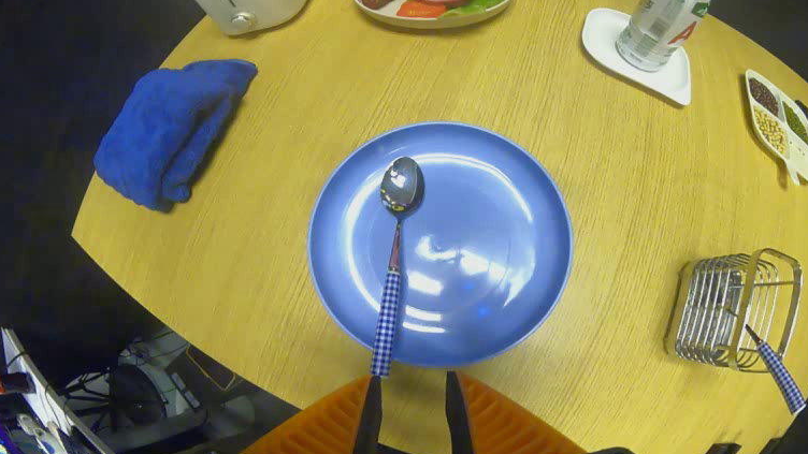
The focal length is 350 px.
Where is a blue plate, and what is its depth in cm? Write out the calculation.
Pixel: (488, 230)
Endpoints: (308, 244), (571, 244)
Size in pixels = 571 - 308 = 263 px
Physical size ≈ 20.8 cm
Depth = focal length * physical size / size in pixels = 350 * 20.8 / 263 = 27.7 cm
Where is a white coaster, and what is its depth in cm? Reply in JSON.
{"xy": [669, 79], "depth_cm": 28.5}
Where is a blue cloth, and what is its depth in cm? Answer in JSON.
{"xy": [177, 108], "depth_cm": 27.2}
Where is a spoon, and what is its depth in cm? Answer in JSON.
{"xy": [402, 184], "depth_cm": 28.4}
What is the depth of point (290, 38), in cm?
35.9
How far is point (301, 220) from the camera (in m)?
0.310
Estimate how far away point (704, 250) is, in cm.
25.6
